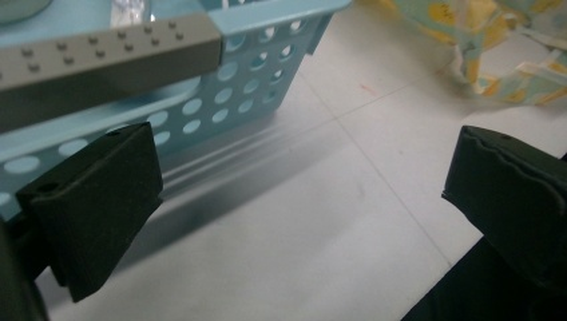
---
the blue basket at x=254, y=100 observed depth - 150 millimeters
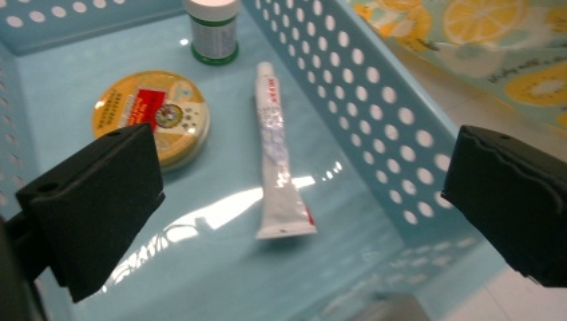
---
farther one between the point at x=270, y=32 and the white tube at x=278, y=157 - the point at x=270, y=32
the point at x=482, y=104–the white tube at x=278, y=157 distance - 195 millimeters
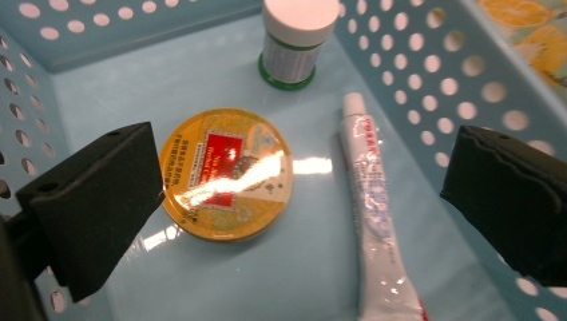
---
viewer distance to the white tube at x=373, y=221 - 148 millimeters
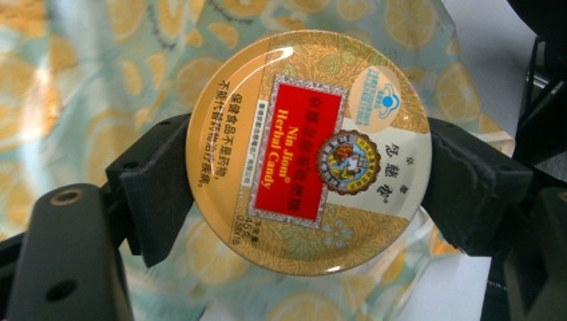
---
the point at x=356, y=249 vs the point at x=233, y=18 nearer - the point at x=356, y=249
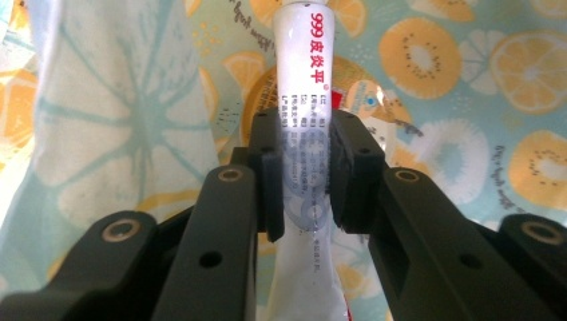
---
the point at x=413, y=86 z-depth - 162 millimeters
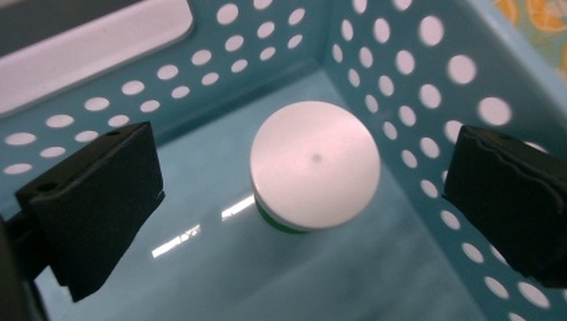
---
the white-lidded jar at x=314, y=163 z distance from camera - 88 millimeters
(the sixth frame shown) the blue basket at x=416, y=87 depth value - 104 millimeters
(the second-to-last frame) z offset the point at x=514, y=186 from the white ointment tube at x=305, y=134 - 63 millimeters
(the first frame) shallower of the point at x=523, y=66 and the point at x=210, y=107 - the point at x=210, y=107
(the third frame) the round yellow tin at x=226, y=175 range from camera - 146 millimeters
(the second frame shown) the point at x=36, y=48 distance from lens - 228 millimeters
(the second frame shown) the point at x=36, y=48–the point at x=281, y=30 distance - 194 millimeters
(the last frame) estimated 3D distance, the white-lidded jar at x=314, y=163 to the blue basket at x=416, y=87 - 49 millimeters
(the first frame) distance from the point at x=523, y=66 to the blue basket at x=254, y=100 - 213 millimeters
